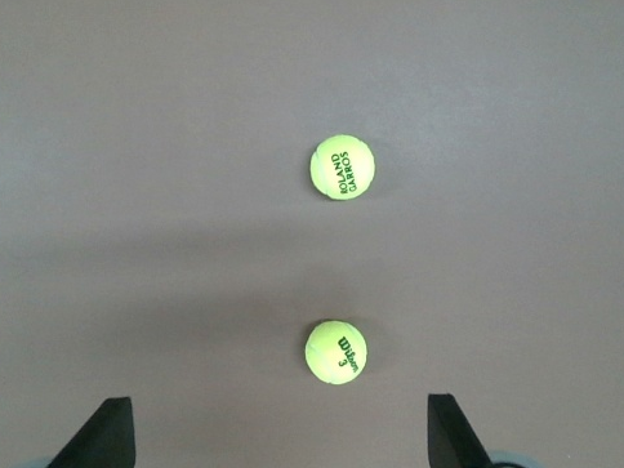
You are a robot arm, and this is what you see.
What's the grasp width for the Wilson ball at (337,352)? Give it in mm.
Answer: roughly 66 mm
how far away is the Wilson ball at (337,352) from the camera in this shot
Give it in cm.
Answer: roughly 52.3 cm
